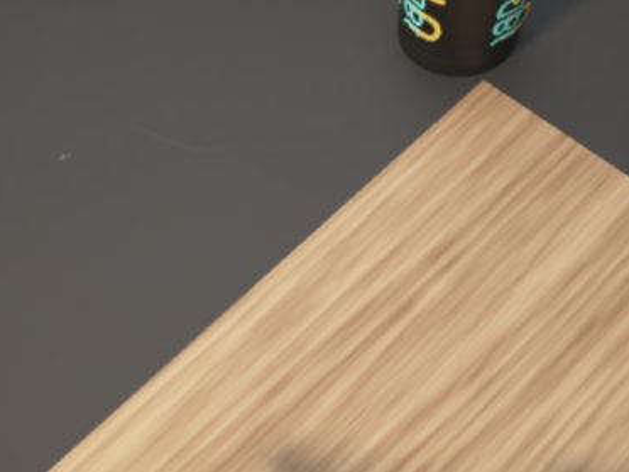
[INFO] greater camera distance (the spot at pixel column 430, row 197, the spot at pixel column 203, row 427): The spot at pixel column 430, row 197.
[INFO] the spot at pixel column 60, row 7 to the spot at pixel column 12, row 230 depth separation: 4.9 centimeters.
[INFO] point-to-point distance the spot at pixel column 73, row 352–the spot at pixel column 12, row 230: 5.6 centimeters.
[INFO] the spot at pixel column 207, row 39-the spot at pixel column 73, row 352 closer to camera: The spot at pixel column 73, row 352.
[INFO] the spot at pixel column 509, row 124 ↔ the spot at pixel column 60, row 7 distance: 20.0 centimeters.
